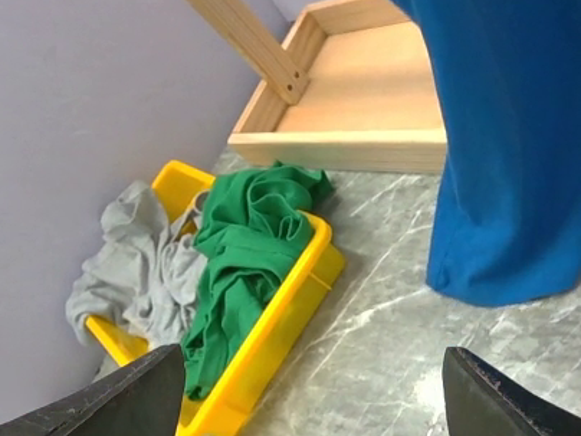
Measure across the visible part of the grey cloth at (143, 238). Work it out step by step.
Actual size ≈ 19.9 cm
Edge pixels: (128, 330), (152, 189)
Size in the image = √((152 − 128)² + (330 − 189)²) = 143 px
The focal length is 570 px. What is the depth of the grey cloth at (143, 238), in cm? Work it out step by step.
Depth = focal length × actual size ÷ size in the image = 570 × 19.9 ÷ 143 = 79.3 cm
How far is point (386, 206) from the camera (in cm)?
59.4
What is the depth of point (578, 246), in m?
0.419
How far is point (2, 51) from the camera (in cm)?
67.0
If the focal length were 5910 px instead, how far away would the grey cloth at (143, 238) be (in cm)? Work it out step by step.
Depth = focal length × actual size ÷ size in the image = 5910 × 19.9 ÷ 143 = 822.4 cm
